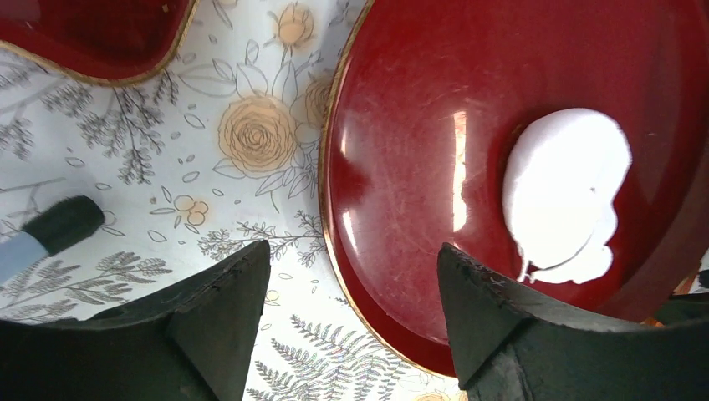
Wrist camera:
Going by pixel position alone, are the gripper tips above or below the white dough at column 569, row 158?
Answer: In the 2D image, the gripper tips are below the white dough at column 569, row 158.
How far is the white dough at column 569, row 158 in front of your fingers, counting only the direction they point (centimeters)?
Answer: Looks like 7.8cm.
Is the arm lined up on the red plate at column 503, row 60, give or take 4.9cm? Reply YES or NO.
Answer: NO
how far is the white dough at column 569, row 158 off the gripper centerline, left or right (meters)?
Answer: Just about 0.131m right.
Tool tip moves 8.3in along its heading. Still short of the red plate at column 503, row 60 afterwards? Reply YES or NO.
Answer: NO
